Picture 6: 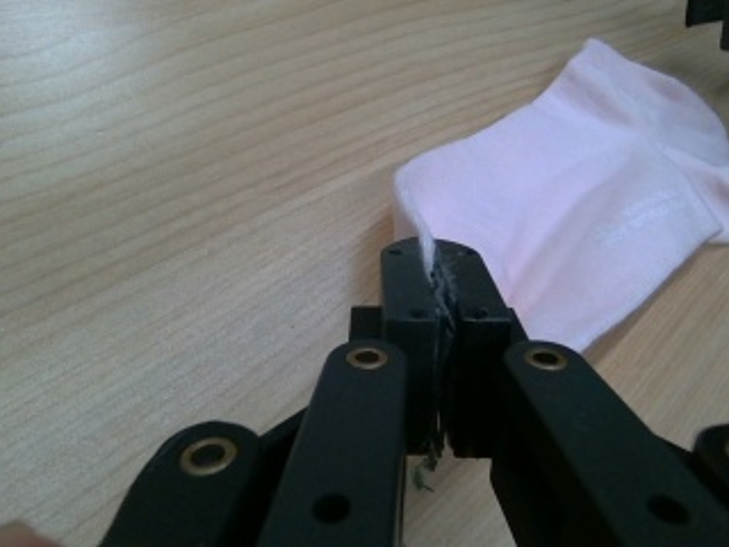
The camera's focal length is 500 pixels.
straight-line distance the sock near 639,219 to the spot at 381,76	3.7 inches
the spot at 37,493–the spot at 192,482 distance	2.0 inches
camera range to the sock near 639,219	5.8 inches
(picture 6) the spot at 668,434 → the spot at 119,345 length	5.2 inches
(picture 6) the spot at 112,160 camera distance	4.8 inches
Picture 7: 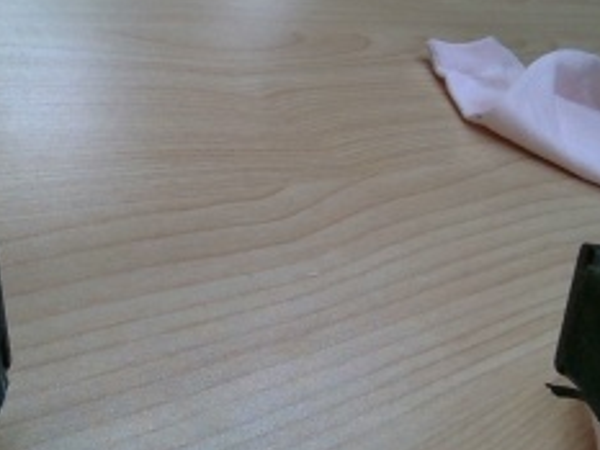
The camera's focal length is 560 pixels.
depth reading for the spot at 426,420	5.6 inches
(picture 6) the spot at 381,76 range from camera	6.6 inches
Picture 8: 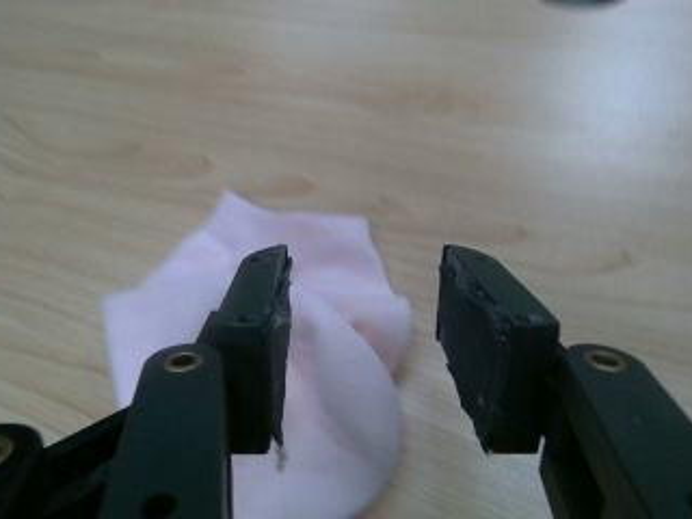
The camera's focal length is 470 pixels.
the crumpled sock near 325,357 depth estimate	4.8 inches
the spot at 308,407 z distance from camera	5.4 inches
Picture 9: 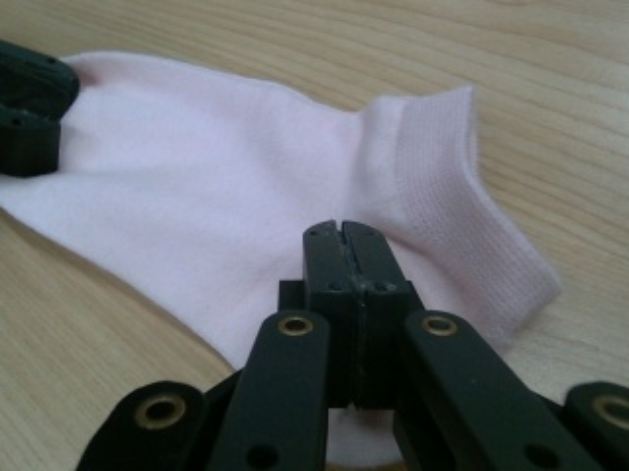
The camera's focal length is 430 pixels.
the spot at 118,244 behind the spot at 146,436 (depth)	2.7 inches
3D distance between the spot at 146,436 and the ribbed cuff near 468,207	3.3 inches
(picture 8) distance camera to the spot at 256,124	8.6 inches
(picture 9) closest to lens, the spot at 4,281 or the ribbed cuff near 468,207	the ribbed cuff near 468,207
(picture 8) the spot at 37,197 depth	8.4 inches
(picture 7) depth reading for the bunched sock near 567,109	11.1 inches
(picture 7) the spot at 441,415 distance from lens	5.8 inches
